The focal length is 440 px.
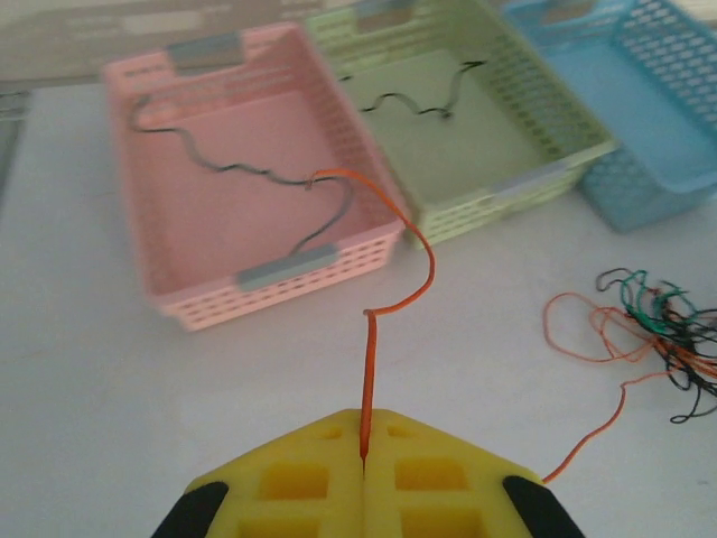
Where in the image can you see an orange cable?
[430, 265]

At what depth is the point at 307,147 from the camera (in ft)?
1.614

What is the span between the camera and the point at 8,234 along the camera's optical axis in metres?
0.431

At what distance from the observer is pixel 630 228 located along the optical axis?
1.449ft

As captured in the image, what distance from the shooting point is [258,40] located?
0.473 metres

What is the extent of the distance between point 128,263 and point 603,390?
1.458 feet

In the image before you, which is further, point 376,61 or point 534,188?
point 376,61

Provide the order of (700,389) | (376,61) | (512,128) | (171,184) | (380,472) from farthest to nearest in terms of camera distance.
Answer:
(376,61), (512,128), (171,184), (700,389), (380,472)

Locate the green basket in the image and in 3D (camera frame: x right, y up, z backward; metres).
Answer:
(515,191), at (0.136, 0.067, -0.381)

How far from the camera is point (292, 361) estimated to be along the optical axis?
37.7cm

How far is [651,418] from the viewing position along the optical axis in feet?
1.188

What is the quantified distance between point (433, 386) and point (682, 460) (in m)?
0.204

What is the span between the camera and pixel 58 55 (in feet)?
1.776

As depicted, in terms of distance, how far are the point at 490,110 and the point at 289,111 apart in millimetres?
241

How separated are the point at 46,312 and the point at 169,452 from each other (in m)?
0.177

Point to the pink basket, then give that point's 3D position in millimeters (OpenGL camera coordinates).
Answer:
(224,303), at (-109, -28, -356)

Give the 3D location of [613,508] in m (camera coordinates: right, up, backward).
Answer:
(0.192, -0.181, -0.329)

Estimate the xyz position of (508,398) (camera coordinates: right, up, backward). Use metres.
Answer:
(0.125, -0.109, -0.367)

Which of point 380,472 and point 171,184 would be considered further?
point 171,184

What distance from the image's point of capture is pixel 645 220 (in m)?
0.439
